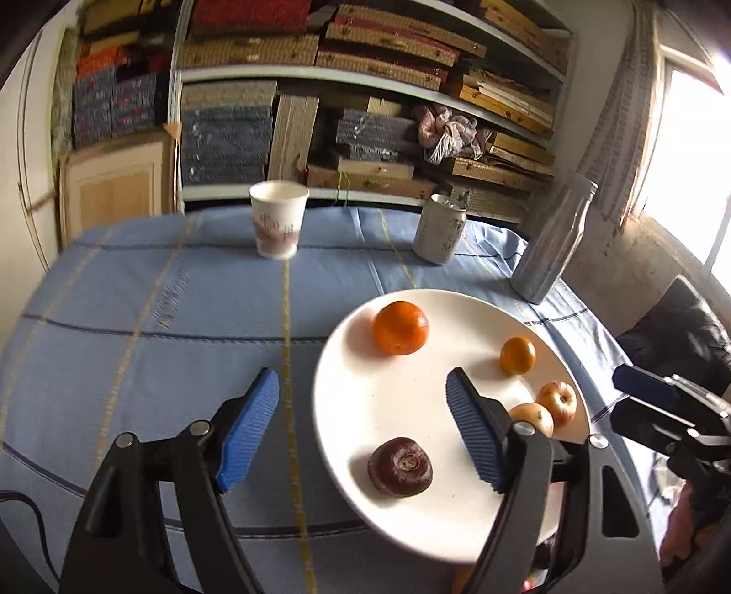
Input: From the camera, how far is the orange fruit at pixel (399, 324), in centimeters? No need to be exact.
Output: 23 cm
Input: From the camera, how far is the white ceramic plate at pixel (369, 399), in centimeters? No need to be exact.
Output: 21 cm
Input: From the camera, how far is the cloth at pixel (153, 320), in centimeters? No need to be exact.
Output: 23 cm
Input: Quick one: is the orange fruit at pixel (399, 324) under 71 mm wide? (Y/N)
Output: Y
